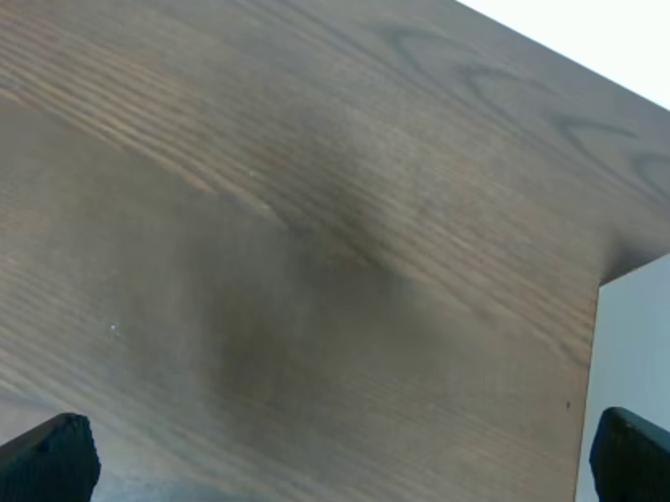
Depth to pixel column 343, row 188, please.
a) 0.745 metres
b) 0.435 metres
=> b)
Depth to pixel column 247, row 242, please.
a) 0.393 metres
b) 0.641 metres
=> a)
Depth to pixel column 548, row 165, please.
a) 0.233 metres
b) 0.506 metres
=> b)
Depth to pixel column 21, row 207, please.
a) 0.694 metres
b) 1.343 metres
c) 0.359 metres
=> c)
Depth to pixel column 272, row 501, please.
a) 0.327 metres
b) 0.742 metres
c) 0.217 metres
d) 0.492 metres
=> a)
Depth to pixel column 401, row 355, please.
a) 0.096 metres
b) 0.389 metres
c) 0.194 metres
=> b)
